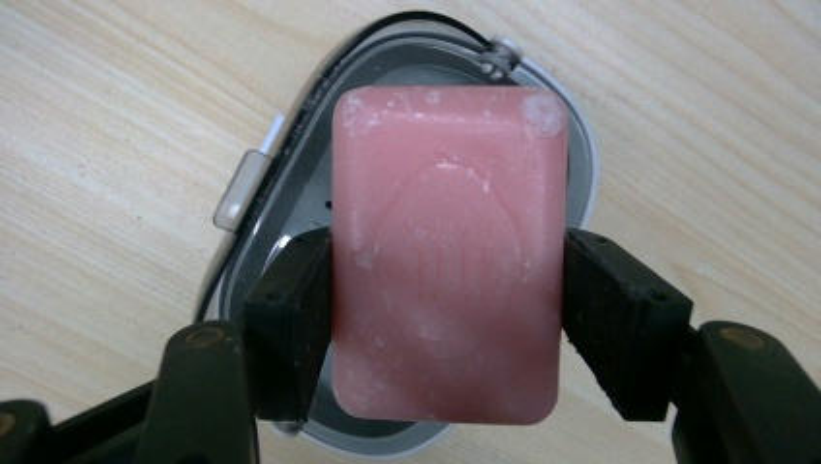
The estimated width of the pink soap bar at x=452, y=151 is 5 cm.
